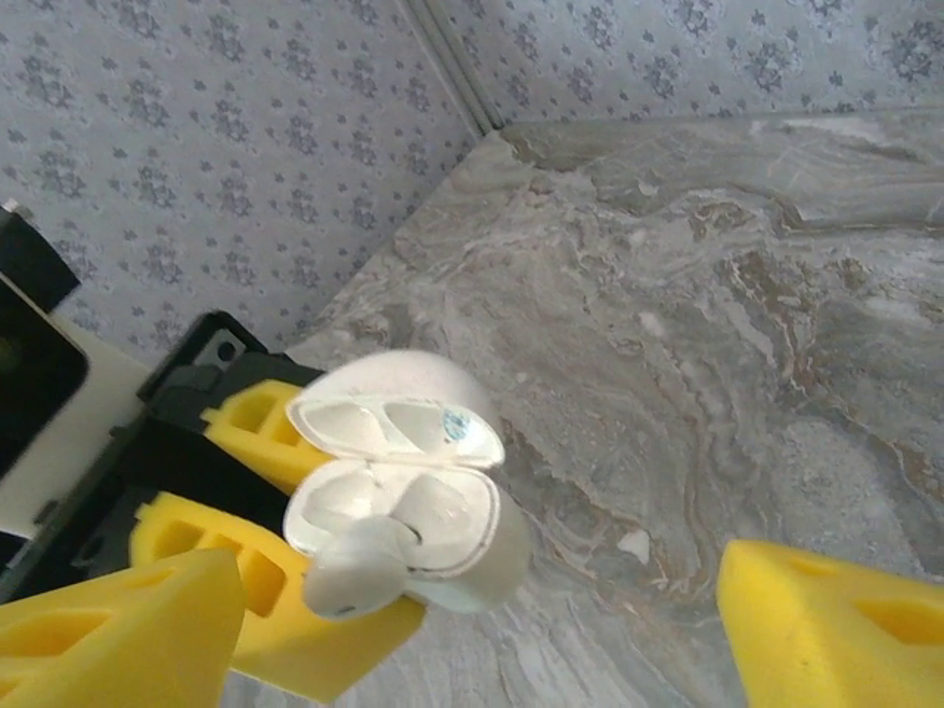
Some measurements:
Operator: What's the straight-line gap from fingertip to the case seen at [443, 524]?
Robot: 1.0 cm
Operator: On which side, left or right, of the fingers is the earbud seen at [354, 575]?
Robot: Left
